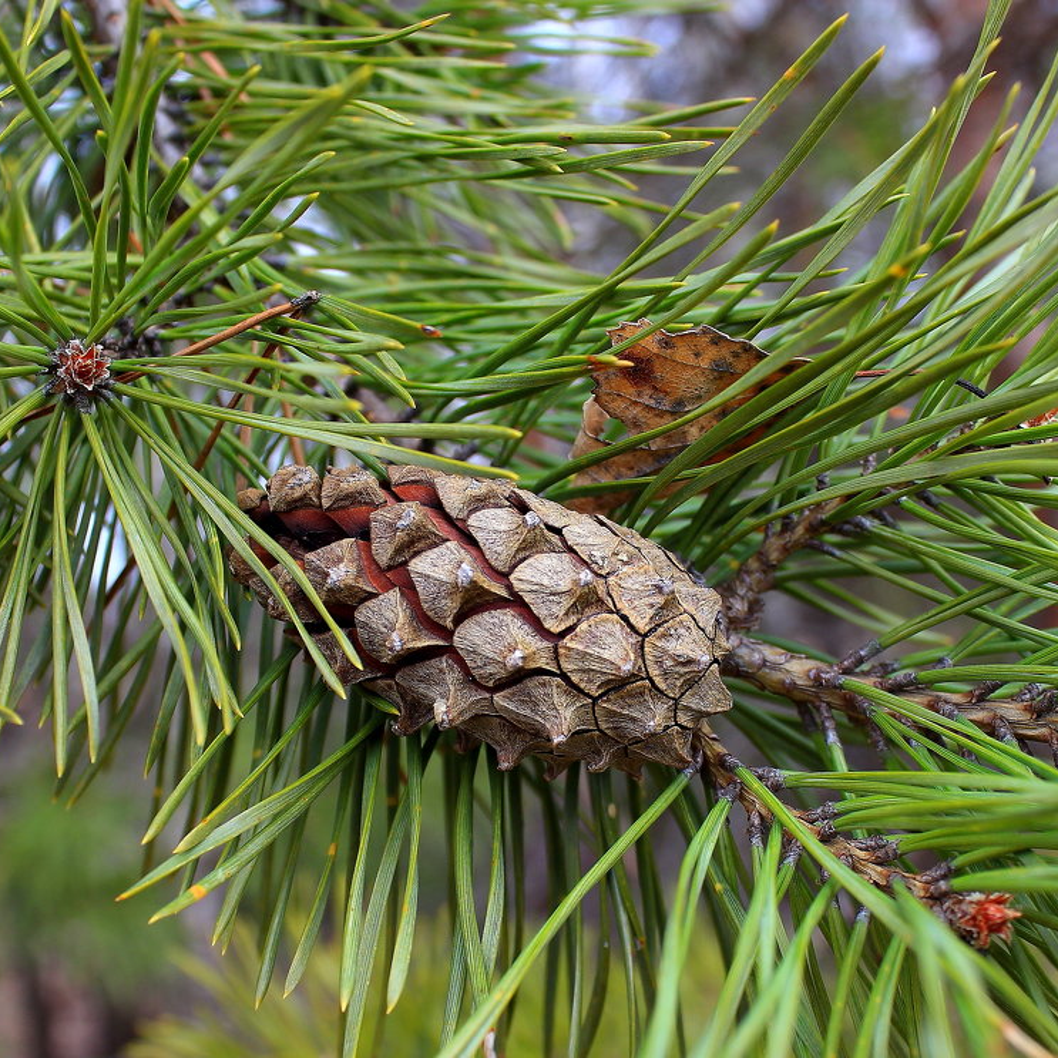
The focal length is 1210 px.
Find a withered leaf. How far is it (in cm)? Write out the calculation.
Pixel: (661, 402)
Edge pixels: (570, 483), (739, 339)
Apparent span = √((739 − 570)² + (483 − 339)²) = 222 px
Physical span ≈ 2.2 cm
Depth = focal length × physical span ÷ apparent span = 1210 × 2.2 ÷ 222 = 12.0 cm
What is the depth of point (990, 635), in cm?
13.1
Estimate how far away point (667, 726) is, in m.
0.117
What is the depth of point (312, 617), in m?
0.118
